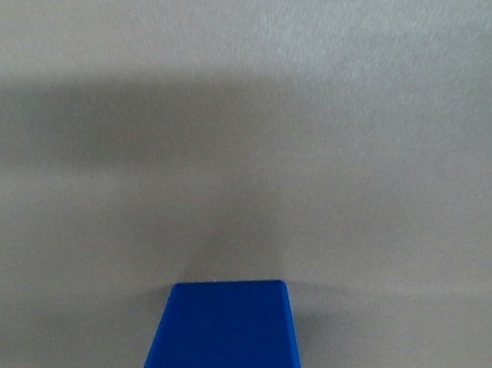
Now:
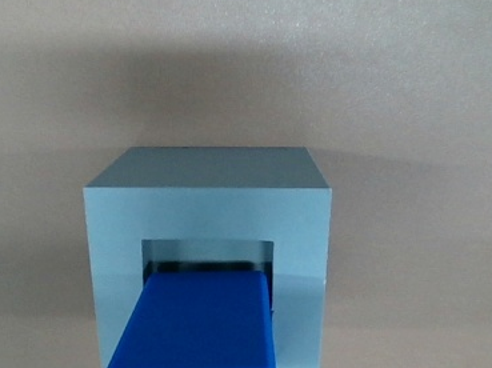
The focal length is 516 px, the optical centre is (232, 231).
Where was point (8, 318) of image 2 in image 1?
[403, 290]
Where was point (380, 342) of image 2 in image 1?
out of view
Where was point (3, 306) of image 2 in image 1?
[398, 273]
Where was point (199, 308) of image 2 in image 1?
moved
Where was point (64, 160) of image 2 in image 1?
out of view
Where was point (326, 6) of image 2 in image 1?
out of view
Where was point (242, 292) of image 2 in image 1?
moved
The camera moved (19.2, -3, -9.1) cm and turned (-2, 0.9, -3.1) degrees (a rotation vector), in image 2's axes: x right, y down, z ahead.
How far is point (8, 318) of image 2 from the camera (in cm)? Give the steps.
Match in image 1: (403, 290)
Lens distortion: small
Corrected for the turn = (403, 290) rotated by (2, -0.9, 3.1) degrees = (391, 280)
Parallax in x = 391 − 8 = 383 px
Pixels from centre = 391 − 232 = 159 px
Depth = (focal length × move right − pixels from centre × move ahead) ÷ parallax = (516 × 19.2 − 159 × (-9.1)) ÷ 383 = (9907.2 − (-1446.9)) ÷ 383 = 11354.1 ÷ 383 = 29.6 cm
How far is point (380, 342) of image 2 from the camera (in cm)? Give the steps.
Match in image 1: out of view, so can't triangulate
Depth ≈ 29.4 cm
